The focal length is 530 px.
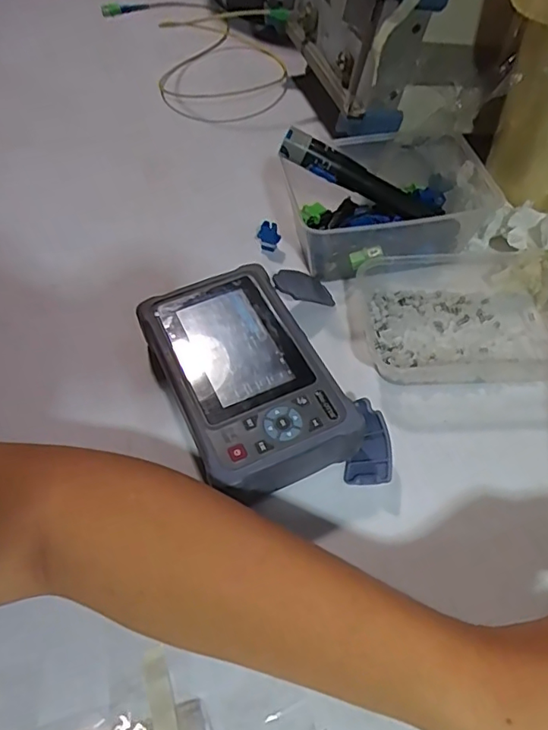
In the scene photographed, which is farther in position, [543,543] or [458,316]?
[458,316]

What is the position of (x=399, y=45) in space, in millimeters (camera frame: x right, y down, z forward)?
(108, -274, 454)

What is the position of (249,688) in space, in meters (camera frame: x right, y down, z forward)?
(-0.014, 0.183, 0.299)

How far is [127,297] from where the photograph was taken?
1.601ft

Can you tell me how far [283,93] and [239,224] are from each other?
0.221 meters

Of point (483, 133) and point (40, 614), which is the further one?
point (483, 133)

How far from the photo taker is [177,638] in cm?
26.6

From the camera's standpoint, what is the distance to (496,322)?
0.445 meters

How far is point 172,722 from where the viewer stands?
28.2 centimetres

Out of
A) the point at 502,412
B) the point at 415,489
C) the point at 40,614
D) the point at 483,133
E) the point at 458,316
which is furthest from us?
the point at 483,133

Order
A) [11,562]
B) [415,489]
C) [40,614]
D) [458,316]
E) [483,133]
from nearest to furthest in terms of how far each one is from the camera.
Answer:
[11,562] < [40,614] < [415,489] < [458,316] < [483,133]

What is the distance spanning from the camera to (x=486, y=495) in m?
0.363

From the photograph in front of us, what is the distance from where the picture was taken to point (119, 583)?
0.850 feet

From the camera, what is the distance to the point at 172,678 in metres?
0.302

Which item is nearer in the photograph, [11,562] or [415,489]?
[11,562]

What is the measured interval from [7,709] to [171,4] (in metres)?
0.943

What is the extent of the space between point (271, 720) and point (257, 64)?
2.590ft

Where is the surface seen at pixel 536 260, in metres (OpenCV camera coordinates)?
(0.224, -0.089, 0.453)

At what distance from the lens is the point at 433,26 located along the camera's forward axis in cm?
44.5

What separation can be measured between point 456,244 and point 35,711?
0.463 metres

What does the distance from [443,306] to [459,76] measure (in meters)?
0.221

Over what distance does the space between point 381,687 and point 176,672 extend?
138 millimetres

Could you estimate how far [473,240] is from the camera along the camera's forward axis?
1.606ft
